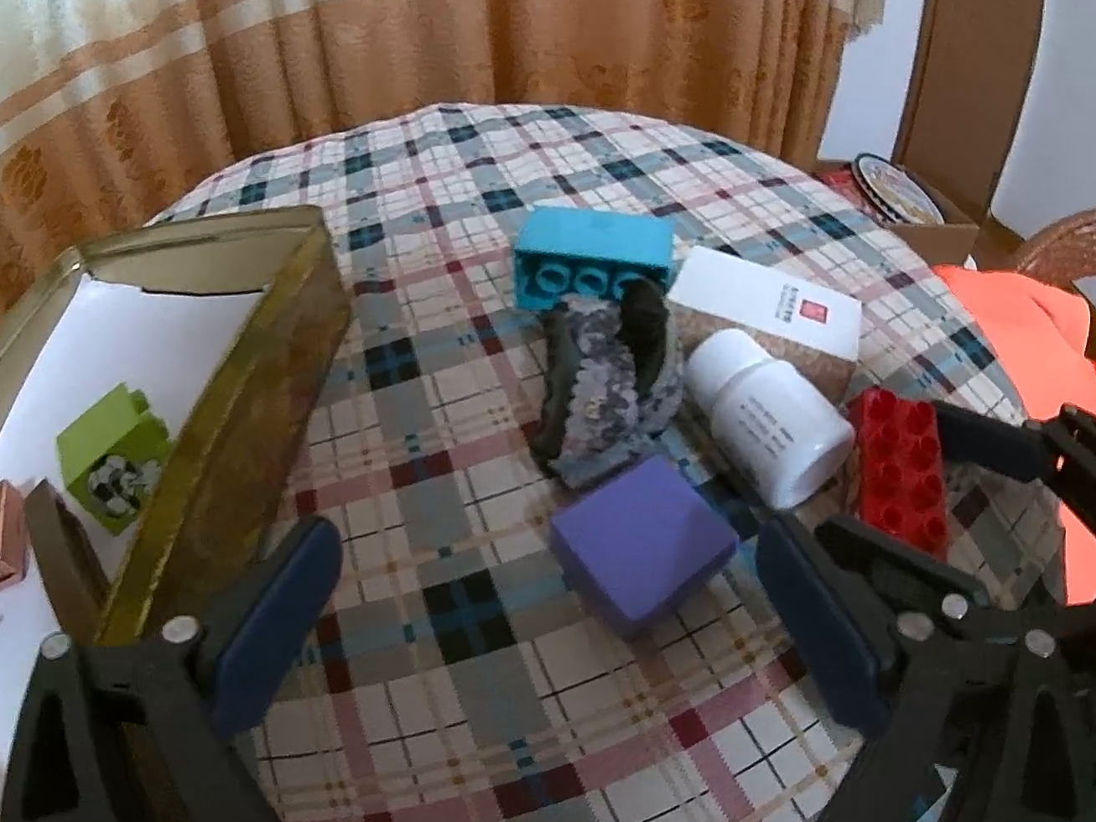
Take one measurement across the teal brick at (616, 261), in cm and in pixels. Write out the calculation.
True size ≈ 6.4 cm
Endpoints: (512, 258), (674, 263)
Size in pixels = √((674 − 512)² + (263 − 258)²) = 162 px
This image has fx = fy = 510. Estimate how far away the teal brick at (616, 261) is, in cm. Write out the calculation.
Depth = focal length × true size / size in pixels = 510 × 6.4 / 162 = 20.1 cm
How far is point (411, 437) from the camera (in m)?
0.175
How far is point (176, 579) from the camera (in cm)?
9.5
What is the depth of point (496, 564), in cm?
14.3
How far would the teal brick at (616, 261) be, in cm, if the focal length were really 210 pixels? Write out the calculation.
Depth = focal length × true size / size in pixels = 210 × 6.4 / 162 = 8.3 cm
